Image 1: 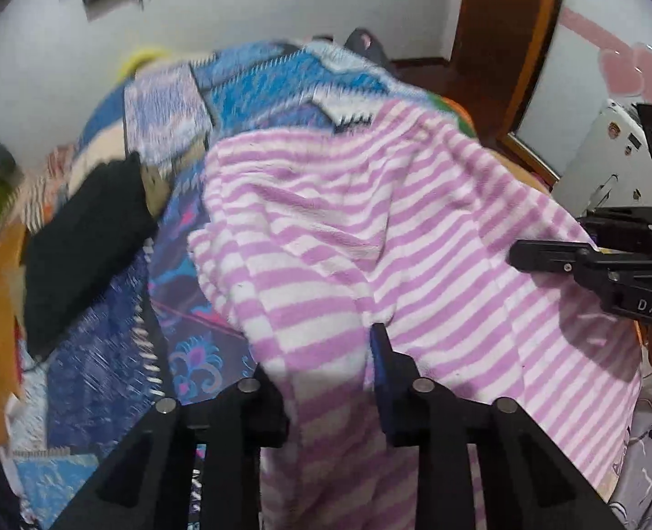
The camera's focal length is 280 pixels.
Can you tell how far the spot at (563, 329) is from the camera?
12.5 cm.
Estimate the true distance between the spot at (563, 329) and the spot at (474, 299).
7.2 cm.
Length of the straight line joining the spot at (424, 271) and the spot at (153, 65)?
77.3 cm.
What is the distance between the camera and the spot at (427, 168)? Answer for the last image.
17.4 cm.
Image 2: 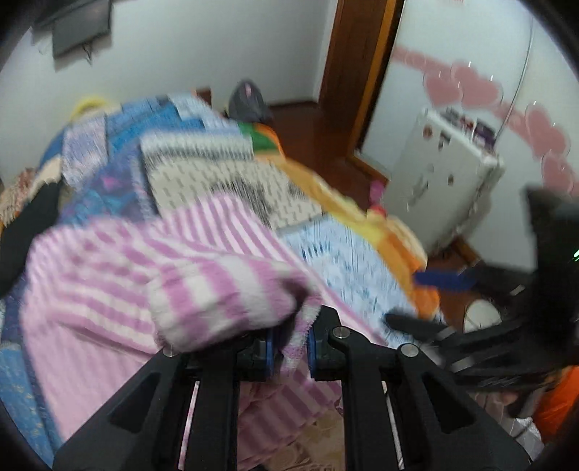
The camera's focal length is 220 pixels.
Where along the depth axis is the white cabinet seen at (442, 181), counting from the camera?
68.4 cm.
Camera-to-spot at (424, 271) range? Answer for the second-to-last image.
15.1 cm.
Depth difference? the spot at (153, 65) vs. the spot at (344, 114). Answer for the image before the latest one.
22.6 cm.
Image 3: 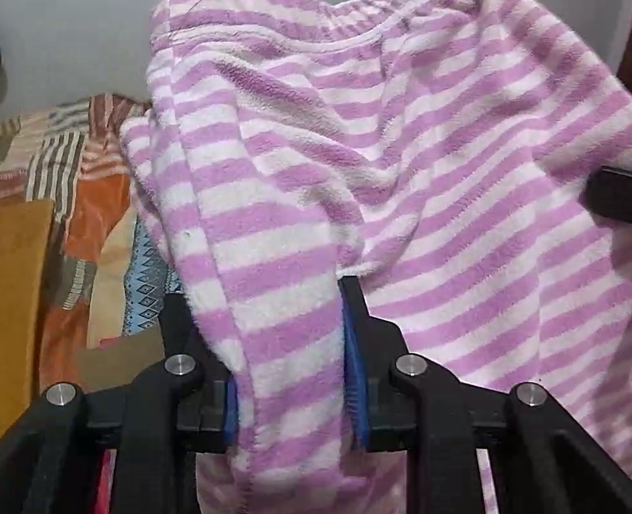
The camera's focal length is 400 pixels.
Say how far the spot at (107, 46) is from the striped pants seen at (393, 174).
134.9 cm.
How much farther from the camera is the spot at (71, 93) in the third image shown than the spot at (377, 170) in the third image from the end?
97.6 cm.
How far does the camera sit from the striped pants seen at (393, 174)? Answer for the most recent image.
14.0 cm.
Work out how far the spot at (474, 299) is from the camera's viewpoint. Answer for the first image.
13.7 cm.
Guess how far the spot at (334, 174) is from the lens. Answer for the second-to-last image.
132.9 cm.
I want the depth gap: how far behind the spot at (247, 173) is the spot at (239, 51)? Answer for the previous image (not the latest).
92.7 cm.
